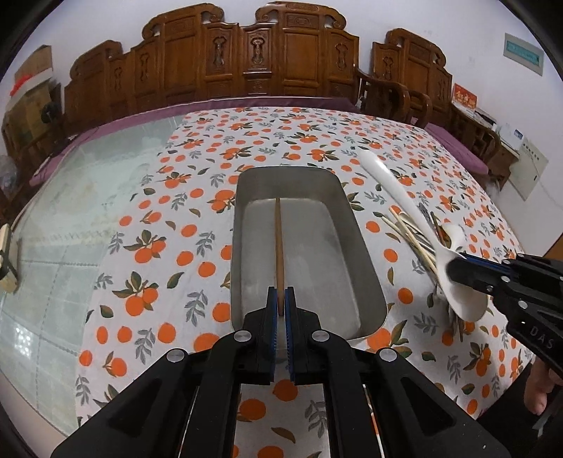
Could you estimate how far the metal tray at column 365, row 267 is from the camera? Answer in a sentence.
It's about 0.195 m away.
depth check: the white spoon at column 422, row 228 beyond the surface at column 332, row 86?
No
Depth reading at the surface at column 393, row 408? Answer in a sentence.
I'd say 0.042 m.
